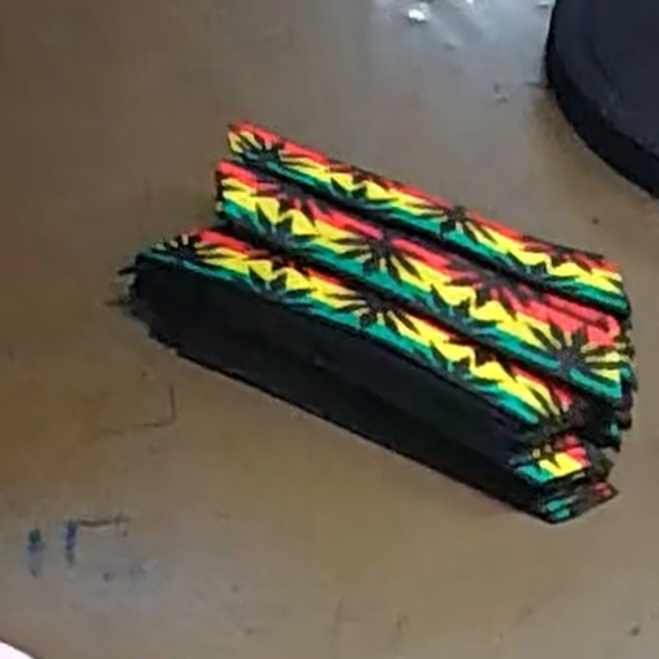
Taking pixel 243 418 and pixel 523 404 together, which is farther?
pixel 243 418

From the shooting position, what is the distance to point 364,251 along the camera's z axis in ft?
1.450

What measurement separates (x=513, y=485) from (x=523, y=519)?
0.014 meters

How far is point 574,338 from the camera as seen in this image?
0.416 metres

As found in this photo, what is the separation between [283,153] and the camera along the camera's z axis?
18.77 inches

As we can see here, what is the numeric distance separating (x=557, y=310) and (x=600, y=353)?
0.074 feet

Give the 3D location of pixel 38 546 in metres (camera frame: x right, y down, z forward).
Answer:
(-0.106, 0.079, 0.436)

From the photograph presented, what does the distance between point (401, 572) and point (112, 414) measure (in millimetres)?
130

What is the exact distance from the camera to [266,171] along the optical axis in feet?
1.548

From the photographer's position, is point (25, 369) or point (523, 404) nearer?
point (523, 404)

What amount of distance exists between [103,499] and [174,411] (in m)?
0.047

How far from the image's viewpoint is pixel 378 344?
1.388 ft

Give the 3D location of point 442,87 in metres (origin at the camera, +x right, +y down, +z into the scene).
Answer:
(0.061, -0.130, 0.618)

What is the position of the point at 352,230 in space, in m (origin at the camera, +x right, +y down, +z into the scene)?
(0.009, -0.038, 0.446)

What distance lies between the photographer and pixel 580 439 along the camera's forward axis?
427mm

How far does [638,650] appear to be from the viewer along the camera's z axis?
41.5 cm

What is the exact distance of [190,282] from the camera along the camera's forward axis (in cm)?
45.9

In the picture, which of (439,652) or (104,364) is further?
(104,364)

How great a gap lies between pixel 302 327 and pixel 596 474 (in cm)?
12.3

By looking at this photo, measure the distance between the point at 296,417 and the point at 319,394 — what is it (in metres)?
0.019

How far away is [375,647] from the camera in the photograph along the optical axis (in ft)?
1.349
